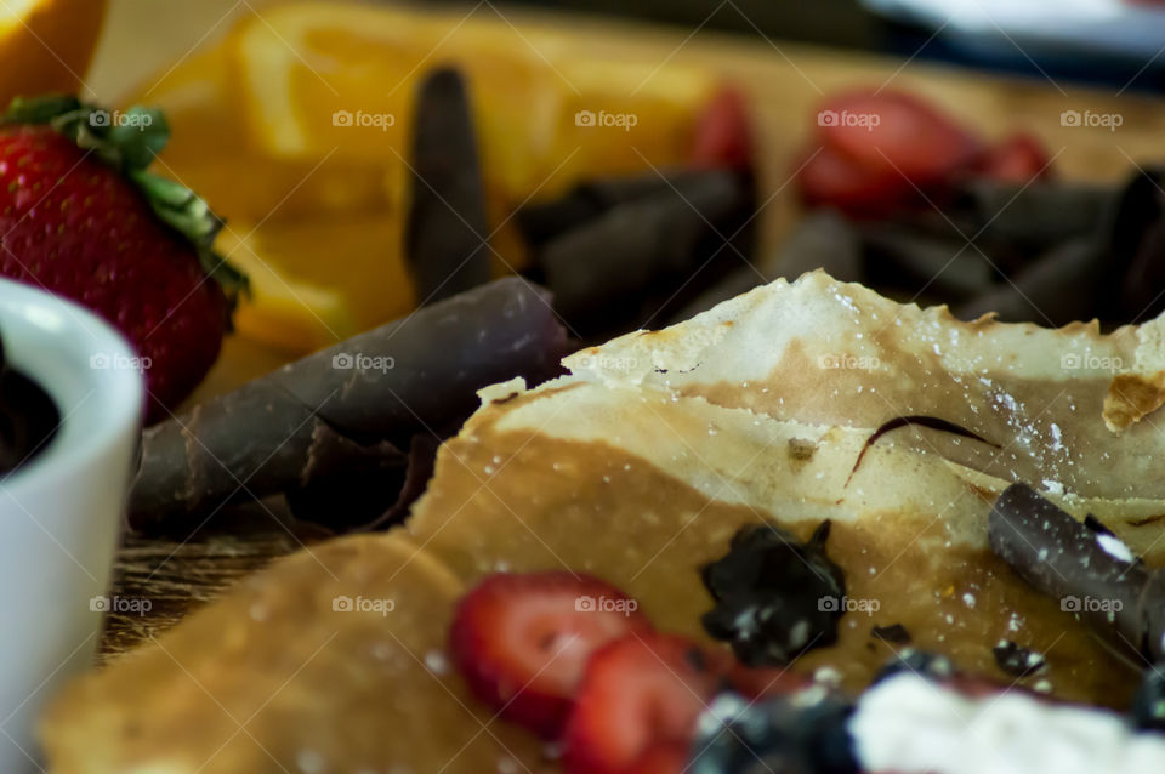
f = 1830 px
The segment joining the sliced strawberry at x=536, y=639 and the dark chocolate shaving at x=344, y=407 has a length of eighty-six millimetres.
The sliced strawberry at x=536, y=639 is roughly twenty-four millimetres across.
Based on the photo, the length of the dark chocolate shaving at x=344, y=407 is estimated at seventy-eight millimetres.
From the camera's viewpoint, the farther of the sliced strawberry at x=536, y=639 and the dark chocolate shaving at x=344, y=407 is the dark chocolate shaving.
